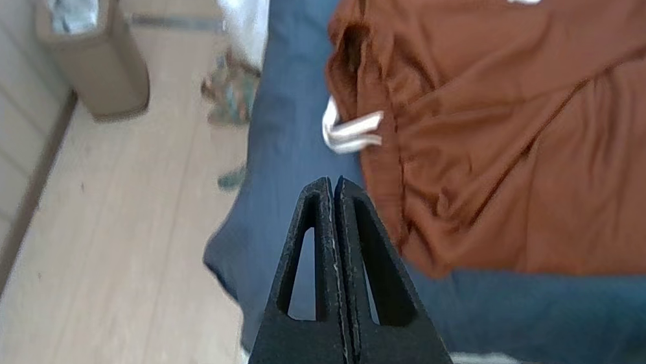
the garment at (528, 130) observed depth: 17.1 inches
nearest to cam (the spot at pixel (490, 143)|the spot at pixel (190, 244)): the spot at pixel (490, 143)
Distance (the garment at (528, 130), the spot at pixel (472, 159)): 2.6 inches
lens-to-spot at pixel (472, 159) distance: 16.6 inches
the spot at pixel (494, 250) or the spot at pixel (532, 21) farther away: the spot at pixel (532, 21)
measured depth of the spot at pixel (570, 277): 15.8 inches
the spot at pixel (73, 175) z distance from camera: 43.2 inches
